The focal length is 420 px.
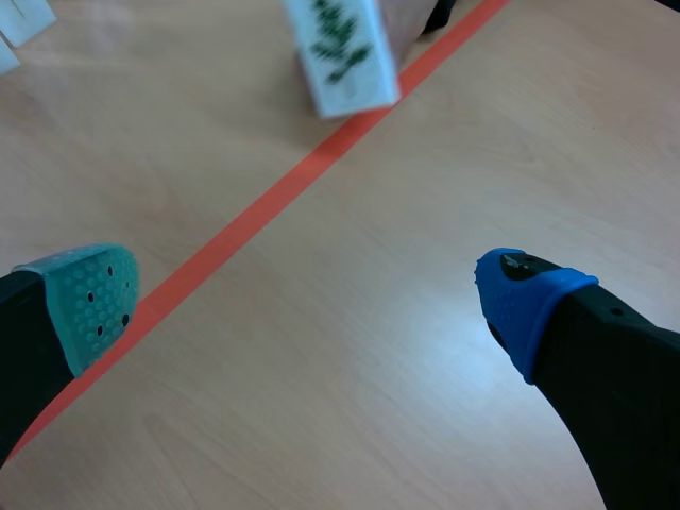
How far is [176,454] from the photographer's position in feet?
0.796

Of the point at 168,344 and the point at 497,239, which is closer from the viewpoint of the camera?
the point at 168,344

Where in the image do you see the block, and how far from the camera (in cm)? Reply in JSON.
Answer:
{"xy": [342, 52], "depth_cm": 28.3}

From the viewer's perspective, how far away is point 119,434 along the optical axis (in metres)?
0.246

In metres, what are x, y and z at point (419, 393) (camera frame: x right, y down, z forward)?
(0.046, 0.090, 0.265)

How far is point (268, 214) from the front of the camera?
312 millimetres

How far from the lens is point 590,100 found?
14.95 inches

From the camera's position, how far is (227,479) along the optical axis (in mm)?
239

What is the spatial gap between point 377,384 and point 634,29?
0.450 meters

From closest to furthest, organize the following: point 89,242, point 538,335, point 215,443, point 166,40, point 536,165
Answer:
point 538,335 < point 215,443 < point 89,242 < point 536,165 < point 166,40

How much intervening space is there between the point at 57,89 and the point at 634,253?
1.606 feet

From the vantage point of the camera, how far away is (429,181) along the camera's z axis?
333 millimetres

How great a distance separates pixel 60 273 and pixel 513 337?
0.099 metres

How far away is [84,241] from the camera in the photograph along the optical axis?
0.295 metres

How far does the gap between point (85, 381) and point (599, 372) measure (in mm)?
283

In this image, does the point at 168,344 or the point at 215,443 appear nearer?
the point at 215,443

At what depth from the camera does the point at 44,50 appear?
0.367m

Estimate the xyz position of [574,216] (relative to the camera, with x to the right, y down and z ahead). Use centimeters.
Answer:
(18.0, -2.9, 32.6)
